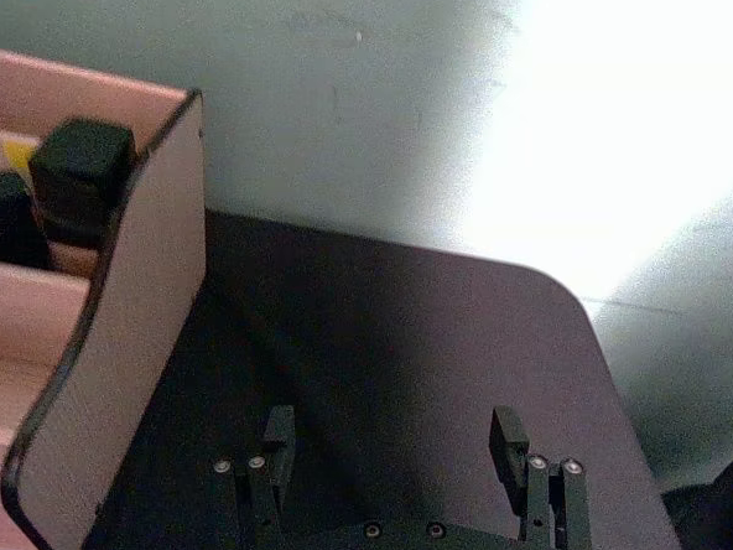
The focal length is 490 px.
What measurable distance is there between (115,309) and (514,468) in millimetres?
164

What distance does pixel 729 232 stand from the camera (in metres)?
0.438

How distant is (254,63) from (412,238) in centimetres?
19.6

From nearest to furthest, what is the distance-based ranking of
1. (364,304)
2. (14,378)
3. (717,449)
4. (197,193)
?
(14,378) < (197,193) < (364,304) < (717,449)

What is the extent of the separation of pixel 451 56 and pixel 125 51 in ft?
0.725

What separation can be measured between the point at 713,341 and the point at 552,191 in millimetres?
318

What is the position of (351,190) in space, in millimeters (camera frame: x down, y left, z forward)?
(-71, 13, 405)

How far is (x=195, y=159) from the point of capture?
269 millimetres

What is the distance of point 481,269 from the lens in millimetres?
415

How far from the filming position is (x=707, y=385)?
0.613m

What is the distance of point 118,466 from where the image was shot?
24.2 centimetres

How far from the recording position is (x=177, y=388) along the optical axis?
0.278 meters

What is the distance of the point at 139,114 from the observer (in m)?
0.258

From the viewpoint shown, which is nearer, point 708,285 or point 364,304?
point 364,304

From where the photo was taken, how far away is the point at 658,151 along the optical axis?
0.380m

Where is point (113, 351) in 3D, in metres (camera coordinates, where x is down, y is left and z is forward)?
(0.032, 0.107, 0.207)

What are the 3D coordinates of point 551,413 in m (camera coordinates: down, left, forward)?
(0.092, -0.123, 0.323)

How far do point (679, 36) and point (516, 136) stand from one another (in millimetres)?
120

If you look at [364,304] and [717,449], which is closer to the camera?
[364,304]

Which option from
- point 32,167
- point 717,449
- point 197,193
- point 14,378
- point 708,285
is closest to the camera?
point 32,167

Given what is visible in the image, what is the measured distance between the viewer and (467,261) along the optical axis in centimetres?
41.8

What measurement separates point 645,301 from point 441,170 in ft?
0.919

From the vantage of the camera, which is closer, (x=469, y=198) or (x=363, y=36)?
(x=363, y=36)
